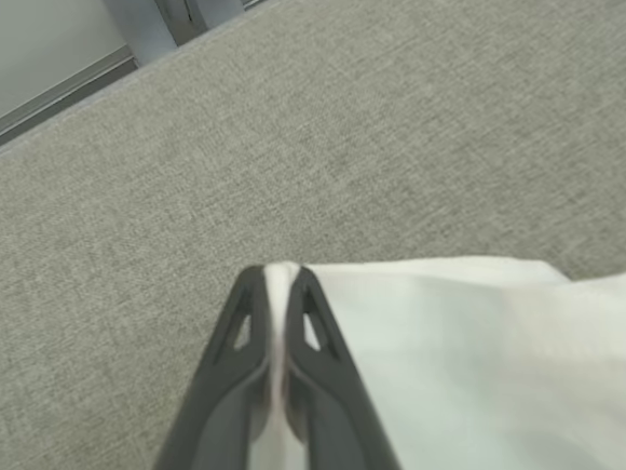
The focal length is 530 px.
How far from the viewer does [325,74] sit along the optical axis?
0.17 meters

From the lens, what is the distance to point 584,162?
150mm

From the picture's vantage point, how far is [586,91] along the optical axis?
16.0 centimetres

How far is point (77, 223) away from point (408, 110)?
104mm

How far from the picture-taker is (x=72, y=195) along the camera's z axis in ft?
0.52

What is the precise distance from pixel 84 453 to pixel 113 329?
31 mm

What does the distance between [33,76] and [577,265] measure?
1.568ft

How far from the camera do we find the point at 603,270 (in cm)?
13.7

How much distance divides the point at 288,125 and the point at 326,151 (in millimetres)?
16

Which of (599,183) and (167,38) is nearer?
(599,183)

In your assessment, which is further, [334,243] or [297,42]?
[297,42]

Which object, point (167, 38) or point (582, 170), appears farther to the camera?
point (167, 38)

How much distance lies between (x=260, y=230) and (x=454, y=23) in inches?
3.71

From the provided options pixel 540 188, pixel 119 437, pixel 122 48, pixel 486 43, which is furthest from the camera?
pixel 122 48

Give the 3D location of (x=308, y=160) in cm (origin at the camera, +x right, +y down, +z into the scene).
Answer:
(-0.2, -2.2, 15.6)

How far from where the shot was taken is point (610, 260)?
0.14 meters

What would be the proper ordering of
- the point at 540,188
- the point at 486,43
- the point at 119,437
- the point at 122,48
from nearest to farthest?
the point at 119,437 < the point at 540,188 < the point at 486,43 < the point at 122,48

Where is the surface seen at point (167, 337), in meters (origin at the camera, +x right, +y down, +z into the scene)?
(-0.037, 0.026, 0.133)

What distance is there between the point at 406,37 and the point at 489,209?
67mm

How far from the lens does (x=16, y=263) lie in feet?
0.48

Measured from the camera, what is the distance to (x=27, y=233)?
15.1 cm

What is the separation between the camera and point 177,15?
0.48 meters

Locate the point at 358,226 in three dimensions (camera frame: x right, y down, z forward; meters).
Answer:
(0.012, -0.002, 0.145)
